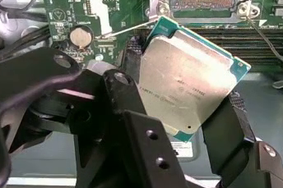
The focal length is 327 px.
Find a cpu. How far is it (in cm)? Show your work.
Position in the image: (185, 81)
Endpoints: (141, 58), (218, 105)
Size in pixels = √((218 - 141)² + (105 - 58)²) = 90 px
Physical size ≈ 4.2 cm
Distance from the camera = focal length × physical size / size in pixels = 327 × 4.2 / 90 = 15.3 cm
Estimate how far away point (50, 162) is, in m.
0.22
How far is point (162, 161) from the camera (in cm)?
8.3
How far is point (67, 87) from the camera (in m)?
0.11
